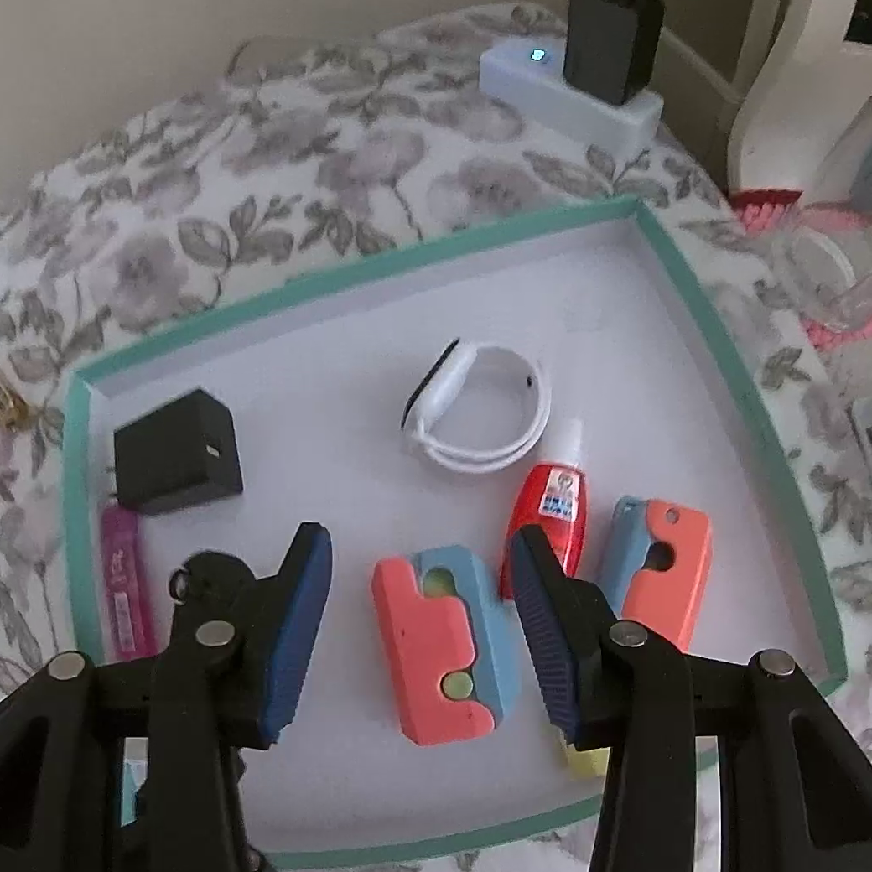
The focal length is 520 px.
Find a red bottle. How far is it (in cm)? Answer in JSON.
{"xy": [552, 500], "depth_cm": 17.4}
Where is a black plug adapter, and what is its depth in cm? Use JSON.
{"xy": [617, 23], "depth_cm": 19.6}
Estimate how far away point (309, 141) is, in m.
0.30
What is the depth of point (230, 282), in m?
0.26
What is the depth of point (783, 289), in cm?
22.0
